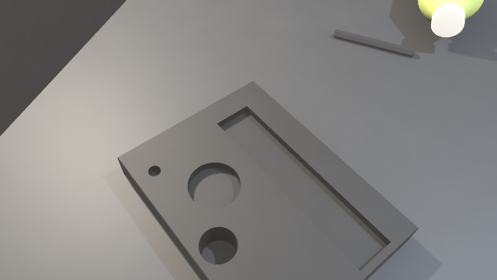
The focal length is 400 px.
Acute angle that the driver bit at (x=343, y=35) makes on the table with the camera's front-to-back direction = 72°
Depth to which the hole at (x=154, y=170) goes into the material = 6 mm
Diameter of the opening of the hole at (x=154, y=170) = 9 mm
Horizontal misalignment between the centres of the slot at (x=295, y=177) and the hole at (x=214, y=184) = 60 mm
